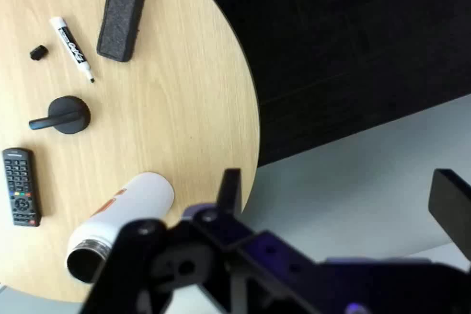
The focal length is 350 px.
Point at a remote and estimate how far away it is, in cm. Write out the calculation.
Location: (21, 186)
Edge pixels: (17, 147), (26, 226)
Apparent span = sqrt((26 - 17)**2 + (226 - 147)**2) = 80 px
True span ~ 15.8 cm
Distance from the camera = focal length * true span / apparent span = 350 * 15.8 / 80 = 69.1 cm
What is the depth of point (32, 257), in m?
0.73
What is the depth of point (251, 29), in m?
1.31
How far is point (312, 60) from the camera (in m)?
1.33
